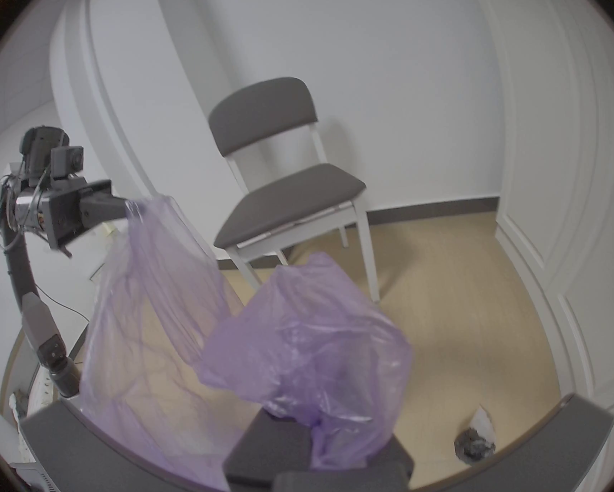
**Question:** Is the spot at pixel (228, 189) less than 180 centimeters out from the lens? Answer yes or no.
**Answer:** Yes.

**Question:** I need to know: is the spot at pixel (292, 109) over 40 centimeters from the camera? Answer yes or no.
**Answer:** Yes.

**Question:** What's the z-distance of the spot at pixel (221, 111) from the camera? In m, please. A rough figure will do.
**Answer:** 0.55 meters.

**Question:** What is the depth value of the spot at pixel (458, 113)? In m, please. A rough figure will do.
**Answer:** 0.54 meters.

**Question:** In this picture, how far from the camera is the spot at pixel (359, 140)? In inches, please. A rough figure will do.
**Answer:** 30 inches.

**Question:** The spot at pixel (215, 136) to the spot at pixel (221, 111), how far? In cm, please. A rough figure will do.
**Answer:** 9 centimeters.

